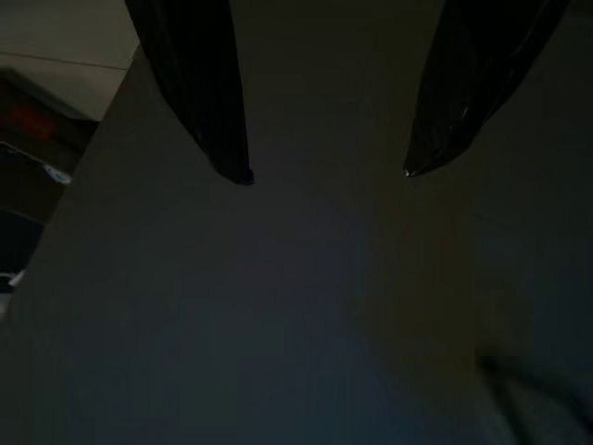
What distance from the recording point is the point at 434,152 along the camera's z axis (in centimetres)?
9.5

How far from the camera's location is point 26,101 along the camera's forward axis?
96.5cm

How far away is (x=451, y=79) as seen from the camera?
0.084 metres

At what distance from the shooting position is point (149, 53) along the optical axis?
0.074 metres

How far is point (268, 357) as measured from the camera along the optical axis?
0.908 ft

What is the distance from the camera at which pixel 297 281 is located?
1.030 feet

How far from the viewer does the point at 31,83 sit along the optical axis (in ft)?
3.120

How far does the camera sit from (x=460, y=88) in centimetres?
8.0

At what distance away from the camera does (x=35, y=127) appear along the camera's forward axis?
95.8 cm
